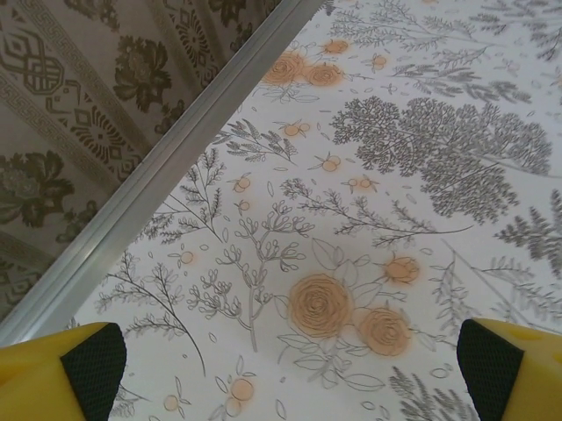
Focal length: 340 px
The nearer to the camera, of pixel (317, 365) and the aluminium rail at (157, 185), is pixel (317, 365).
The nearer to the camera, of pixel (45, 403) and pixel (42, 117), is pixel (45, 403).
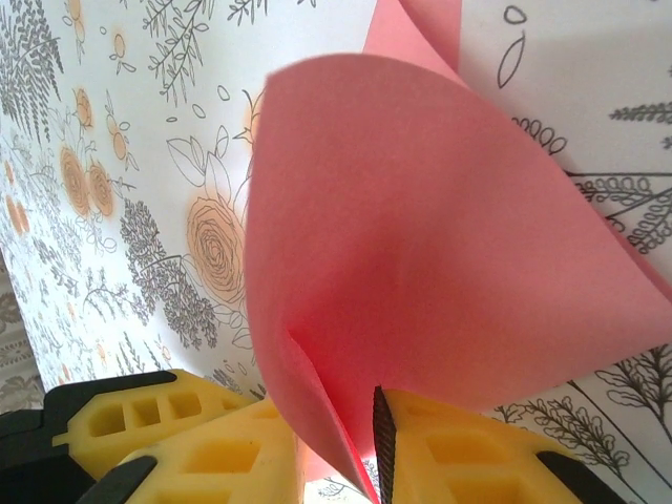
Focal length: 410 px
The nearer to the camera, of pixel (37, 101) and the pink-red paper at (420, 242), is the pink-red paper at (420, 242).
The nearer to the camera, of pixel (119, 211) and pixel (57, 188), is pixel (119, 211).
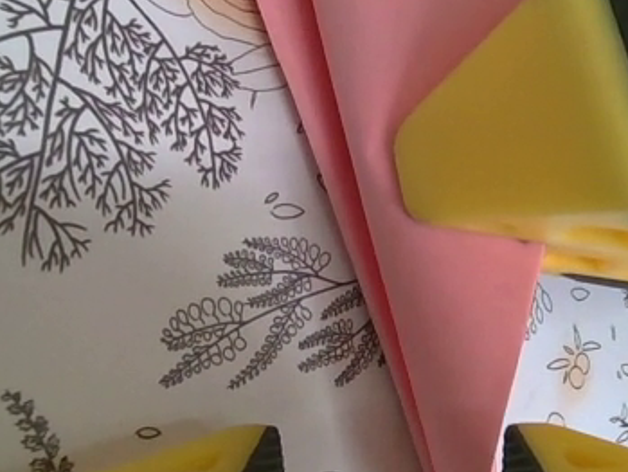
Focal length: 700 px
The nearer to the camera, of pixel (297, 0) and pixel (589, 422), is pixel (297, 0).
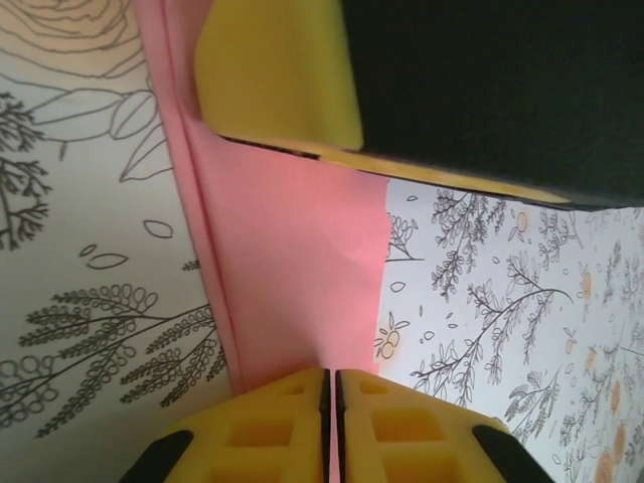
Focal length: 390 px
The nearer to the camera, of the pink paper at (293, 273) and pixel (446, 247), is the pink paper at (293, 273).
